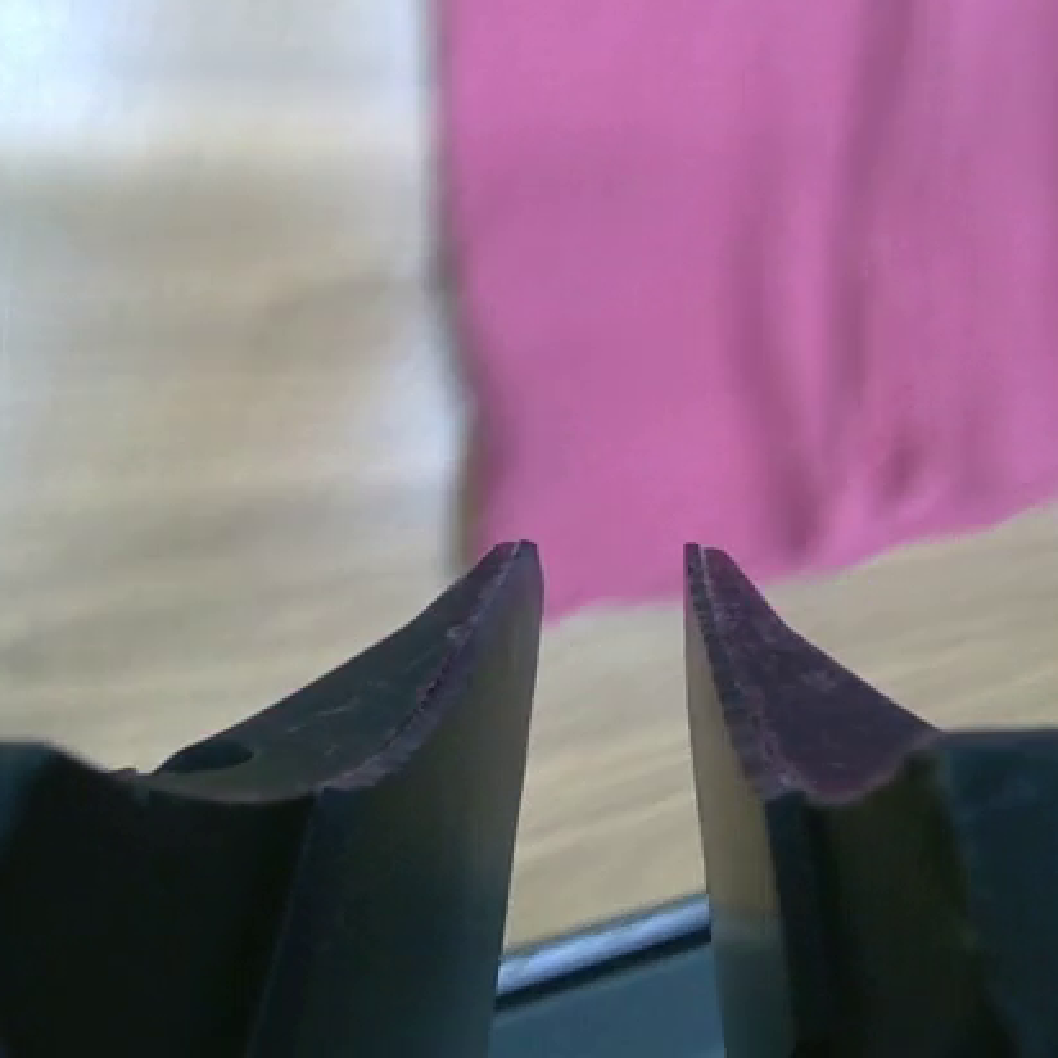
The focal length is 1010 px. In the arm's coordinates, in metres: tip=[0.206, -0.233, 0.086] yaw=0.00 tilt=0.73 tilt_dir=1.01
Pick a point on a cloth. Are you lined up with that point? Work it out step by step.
Cloth: pixel (781, 83)
Where the gripper would land if it went straight down: (469, 441)
Offset right in the picture ~ 0.073 m
Offset up in the picture ~ 0.074 m
Picture right, in the arm's axes = (cos(yaw), sin(yaw)) = (cos(0.00), sin(0.00)) = (1.000, 0.000)
Picture up, in the arm's axes = (-sin(yaw), cos(yaw)) = (0.000, 1.000)
Move = offset right * picture right + offset up * picture up = 0.073 * (1.000, 0.000) + 0.074 * (0.000, 1.000) = (0.073, 0.074) m
New position = tip + move = (0.206, -0.233) + (0.073, 0.074) = (0.279, -0.159) m
Distance to move = sqrt(0.073**2 + 0.074**2) = 0.104 m
Lined up (within 0.02 m)? 0.104 >= 0.02, so no
